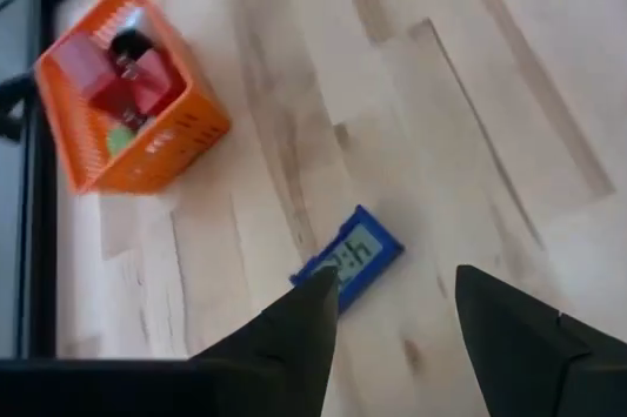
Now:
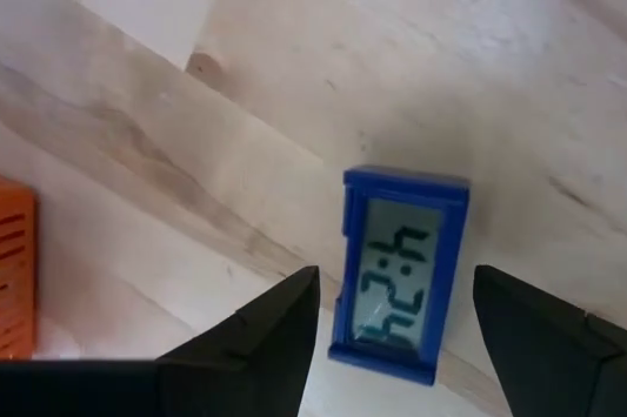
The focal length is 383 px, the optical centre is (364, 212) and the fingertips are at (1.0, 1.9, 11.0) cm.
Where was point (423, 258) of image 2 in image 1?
[362, 263]
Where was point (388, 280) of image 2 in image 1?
[341, 263]
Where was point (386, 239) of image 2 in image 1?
[353, 244]
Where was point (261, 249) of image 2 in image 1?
[300, 217]
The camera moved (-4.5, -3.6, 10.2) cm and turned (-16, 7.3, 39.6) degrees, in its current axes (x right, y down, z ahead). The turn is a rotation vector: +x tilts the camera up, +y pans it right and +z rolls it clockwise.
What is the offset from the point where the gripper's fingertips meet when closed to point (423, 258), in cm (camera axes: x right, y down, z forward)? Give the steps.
Match in image 1: (362, 263)
Lens distortion: small
Corrected for the turn = (362, 263) rotated by (16, -7.3, -39.6) degrees = (314, 170)
Parallax in x = 314 - 423 = -109 px
Pixels from centre = 314 - 364 = -50 px
Depth = (focal length · move right - pixels from centre · move ahead) / parallax = (383 · (-4.5) - (-50) · 10.2) / (-109) = (-1723.5 - (-510)) / (-109) = -1213.5 / (-109) = 11.1 cm
Right of the camera = (x - centre x) · depth / focal length = (423 - 364) · 11.1 / 383 = 1.7 cm
Down from the camera = (y - centre y) · depth / focal length = (258 - 212) · 11.1 / 383 = 1.3 cm
From the fingertips = (right, down, depth) - fingertips = (1.7, 1.3, 11.1) - (1.0, 1.9, 11.0) = (0.7, -0.6, 0.1) cm
Between the fingers? yes
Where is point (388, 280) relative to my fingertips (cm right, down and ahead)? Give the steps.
Match in image 1: (341, 263)
Lens distortion: small
Corrected for the turn = (341, 263) rotated by (16, -7.3, -39.6) degrees = (298, 183)
Parallax in y = 183 - 280 = -97 px
Pixels from centre = 183 - 212 = -29 px
Depth = (focal length · move down - pixels from centre · move ahead) / parallax = (383 · (-3.6) - (-29) · 10.2) / (-97) = (-1378.8 - (-295.8)) / (-97) = -1083 / (-97) = 11.2 cm
Right of the camera = (x - centre x) · depth / focal length = (388 - 364) · 11.2 / 383 = 0.7 cm
Down from the camera = (y - centre y) · depth / focal length = (280 - 212) · 11.2 / 383 = 2.0 cm
From the fingertips = (right, down, depth) - fingertips = (0.7, 2.0, 11.2) - (1.0, 1.9, 11.0) = (-0.3, 0.1, 0.2) cm
Between the fingers? yes
